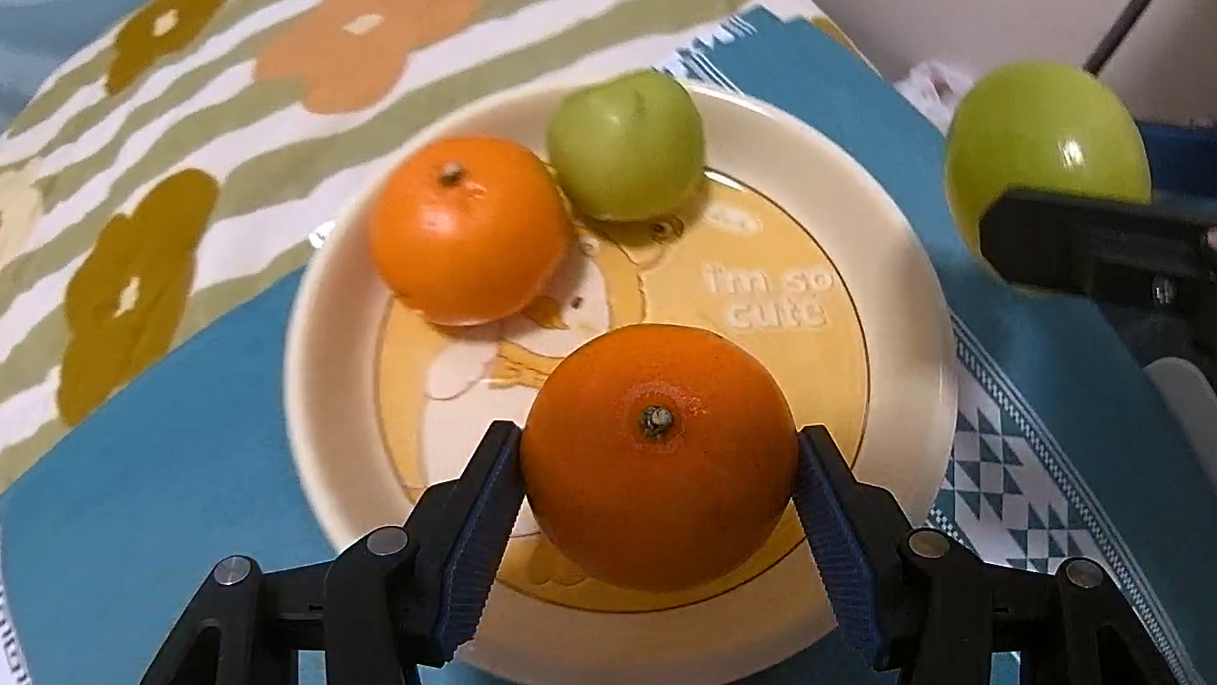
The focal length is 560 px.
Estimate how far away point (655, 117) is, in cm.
16.7
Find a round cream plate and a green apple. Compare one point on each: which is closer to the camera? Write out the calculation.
Round cream plate: at (792, 256), depth ≈ 19.7 cm
Green apple: at (626, 142), depth ≈ 16.6 cm
Comparison: 16.6 < 19.7
Answer: green apple
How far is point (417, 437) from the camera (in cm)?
15.6
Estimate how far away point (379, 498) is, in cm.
13.5
